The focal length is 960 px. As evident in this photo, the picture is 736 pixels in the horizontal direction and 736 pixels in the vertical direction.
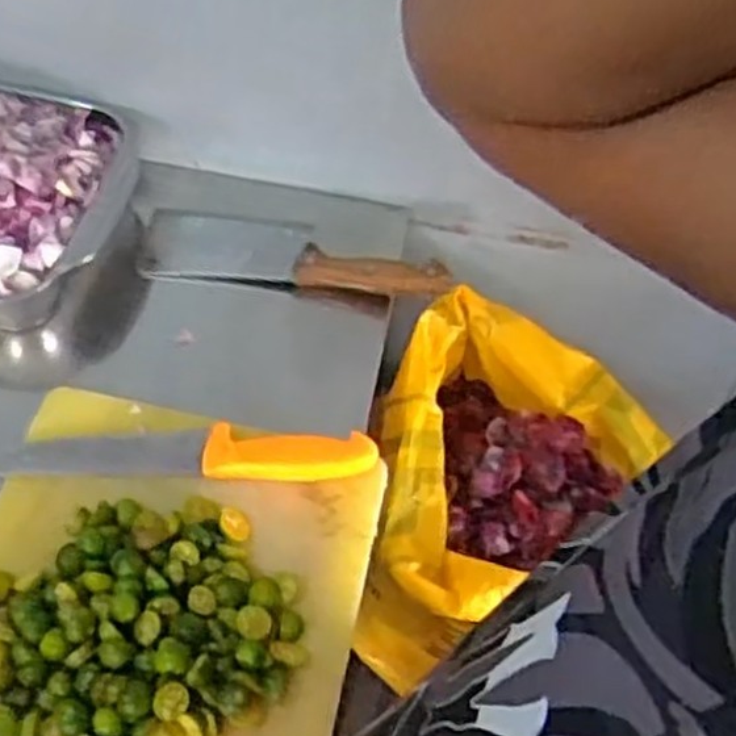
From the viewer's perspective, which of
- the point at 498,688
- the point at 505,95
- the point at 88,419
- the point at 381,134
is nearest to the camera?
the point at 498,688

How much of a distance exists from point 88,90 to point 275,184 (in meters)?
0.220

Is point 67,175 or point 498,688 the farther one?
point 67,175

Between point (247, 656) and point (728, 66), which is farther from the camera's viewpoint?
point (247, 656)

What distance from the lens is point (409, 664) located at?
3.576ft

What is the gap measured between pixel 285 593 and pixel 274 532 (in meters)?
0.054

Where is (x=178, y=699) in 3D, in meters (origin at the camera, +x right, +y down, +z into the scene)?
(-0.131, 0.228, 0.662)

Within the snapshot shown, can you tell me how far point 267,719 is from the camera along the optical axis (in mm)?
679

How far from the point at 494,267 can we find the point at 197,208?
331mm

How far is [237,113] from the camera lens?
98.5 cm

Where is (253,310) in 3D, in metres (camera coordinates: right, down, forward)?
(-0.115, -0.057, 0.950)

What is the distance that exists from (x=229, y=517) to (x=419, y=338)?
32.2 centimetres

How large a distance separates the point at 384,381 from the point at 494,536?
20.5 cm

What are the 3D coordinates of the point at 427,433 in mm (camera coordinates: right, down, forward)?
(55, 61, 928)

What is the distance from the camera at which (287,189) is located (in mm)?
1028

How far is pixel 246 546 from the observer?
0.750 metres

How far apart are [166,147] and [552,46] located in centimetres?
75.0

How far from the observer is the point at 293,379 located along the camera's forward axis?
0.997m

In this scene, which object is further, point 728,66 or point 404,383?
point 404,383

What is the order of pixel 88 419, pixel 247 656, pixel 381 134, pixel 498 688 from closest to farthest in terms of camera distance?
pixel 498 688 → pixel 247 656 → pixel 88 419 → pixel 381 134

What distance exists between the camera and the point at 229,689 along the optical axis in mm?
677

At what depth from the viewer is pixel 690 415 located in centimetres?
111.1

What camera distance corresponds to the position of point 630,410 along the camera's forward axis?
3.164ft
